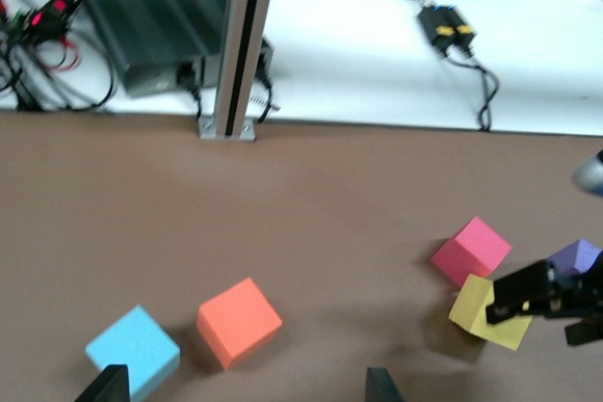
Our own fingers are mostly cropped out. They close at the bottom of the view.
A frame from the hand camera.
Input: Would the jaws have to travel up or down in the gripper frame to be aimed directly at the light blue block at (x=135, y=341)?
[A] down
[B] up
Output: A
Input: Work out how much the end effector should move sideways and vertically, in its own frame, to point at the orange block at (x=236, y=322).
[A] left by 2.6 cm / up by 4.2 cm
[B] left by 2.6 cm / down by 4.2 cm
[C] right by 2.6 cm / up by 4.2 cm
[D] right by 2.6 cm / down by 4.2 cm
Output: B
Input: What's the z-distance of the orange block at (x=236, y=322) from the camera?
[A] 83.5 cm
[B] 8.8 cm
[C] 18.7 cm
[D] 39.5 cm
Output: D
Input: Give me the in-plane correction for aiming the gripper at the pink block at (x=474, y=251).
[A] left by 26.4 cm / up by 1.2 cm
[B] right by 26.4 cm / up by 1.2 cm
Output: B
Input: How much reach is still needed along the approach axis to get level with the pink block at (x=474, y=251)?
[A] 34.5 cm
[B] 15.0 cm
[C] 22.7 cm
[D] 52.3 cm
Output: A
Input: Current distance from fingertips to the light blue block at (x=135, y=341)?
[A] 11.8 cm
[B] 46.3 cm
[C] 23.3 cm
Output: C
